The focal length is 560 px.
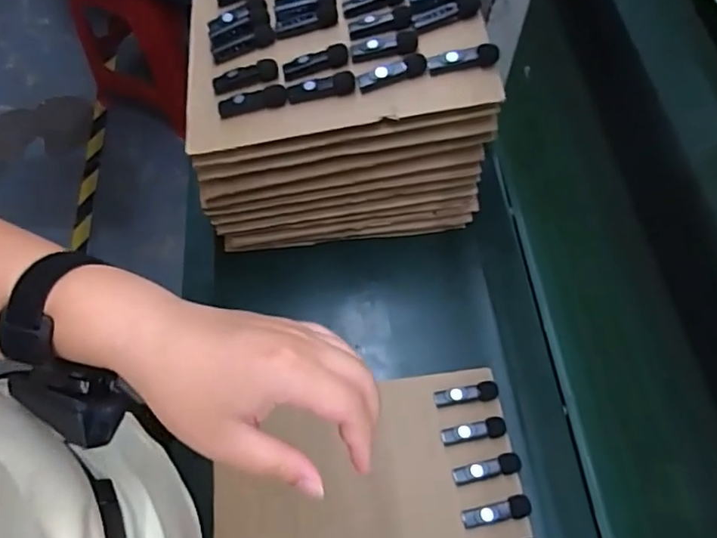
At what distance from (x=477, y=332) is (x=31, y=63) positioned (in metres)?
1.770

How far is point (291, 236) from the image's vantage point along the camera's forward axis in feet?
2.190

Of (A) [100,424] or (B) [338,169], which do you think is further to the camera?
(B) [338,169]

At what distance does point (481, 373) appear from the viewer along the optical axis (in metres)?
0.598

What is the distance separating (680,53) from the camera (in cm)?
105.4

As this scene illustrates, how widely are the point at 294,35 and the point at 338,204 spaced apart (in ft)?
0.587

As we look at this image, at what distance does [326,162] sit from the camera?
0.553 m

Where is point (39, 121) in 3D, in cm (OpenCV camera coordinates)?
(-99.7, -46.3, 174.9)

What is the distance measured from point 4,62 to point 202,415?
1.982 m

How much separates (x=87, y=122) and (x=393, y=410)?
1.535 m

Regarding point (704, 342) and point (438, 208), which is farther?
point (704, 342)

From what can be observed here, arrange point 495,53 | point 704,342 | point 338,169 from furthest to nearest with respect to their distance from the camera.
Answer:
point 704,342 → point 338,169 → point 495,53

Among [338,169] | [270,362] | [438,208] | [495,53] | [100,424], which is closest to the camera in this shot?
[270,362]

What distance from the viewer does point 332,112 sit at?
0.513m

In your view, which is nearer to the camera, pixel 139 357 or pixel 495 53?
pixel 139 357

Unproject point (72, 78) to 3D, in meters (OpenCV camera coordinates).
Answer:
(-0.904, -0.601, 1.761)

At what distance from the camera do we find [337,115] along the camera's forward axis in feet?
1.673

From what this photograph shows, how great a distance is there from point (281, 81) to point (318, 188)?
0.370 feet

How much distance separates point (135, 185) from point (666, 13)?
1362 millimetres

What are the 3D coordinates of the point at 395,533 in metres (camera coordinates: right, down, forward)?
(0.035, 0.249, 0.542)

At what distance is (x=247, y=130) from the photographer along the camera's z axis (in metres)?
0.524

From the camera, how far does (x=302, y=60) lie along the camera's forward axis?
20.95 inches

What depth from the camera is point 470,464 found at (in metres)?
0.560
